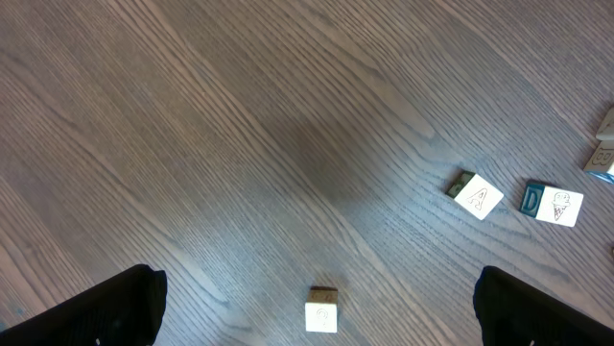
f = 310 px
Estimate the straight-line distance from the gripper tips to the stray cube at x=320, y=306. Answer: 22.7 centimetres
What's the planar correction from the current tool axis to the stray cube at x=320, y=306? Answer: right by 1.3 centimetres, then down by 17.6 centimetres
